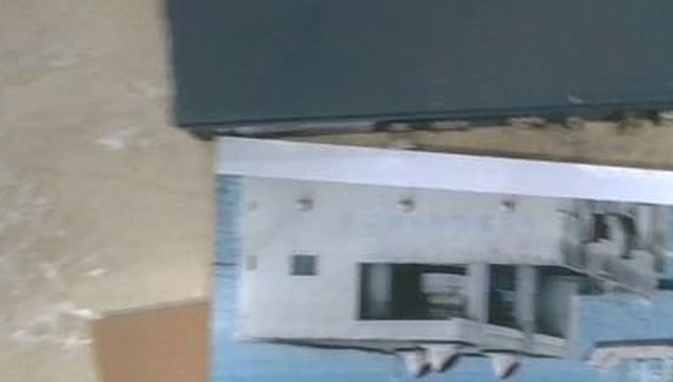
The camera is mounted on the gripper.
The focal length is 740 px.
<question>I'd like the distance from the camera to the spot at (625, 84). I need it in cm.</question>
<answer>It's roughly 26.0cm from the lens.</answer>
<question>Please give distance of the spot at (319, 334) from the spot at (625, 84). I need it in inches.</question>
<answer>My estimate is 5.9in.</answer>
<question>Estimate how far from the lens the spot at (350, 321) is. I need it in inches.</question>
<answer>11.5in.</answer>
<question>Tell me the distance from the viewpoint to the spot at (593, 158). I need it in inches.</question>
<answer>11.8in or so.</answer>
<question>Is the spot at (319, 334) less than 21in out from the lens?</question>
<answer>Yep.</answer>
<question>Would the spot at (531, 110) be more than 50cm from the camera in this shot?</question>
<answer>Nope.</answer>
